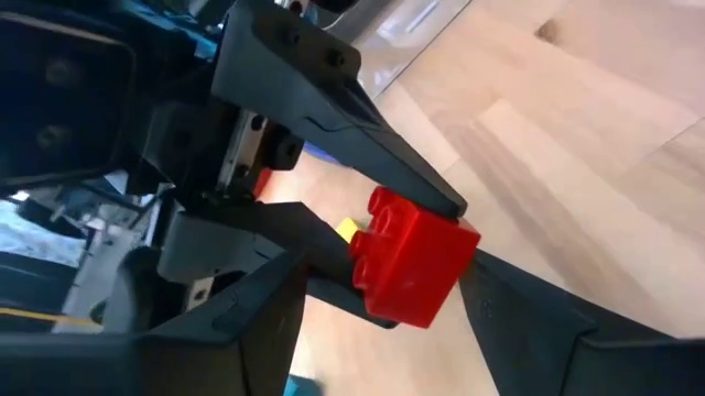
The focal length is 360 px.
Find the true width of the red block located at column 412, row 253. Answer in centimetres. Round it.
3 cm.

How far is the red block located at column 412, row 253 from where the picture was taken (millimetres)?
91 mm.

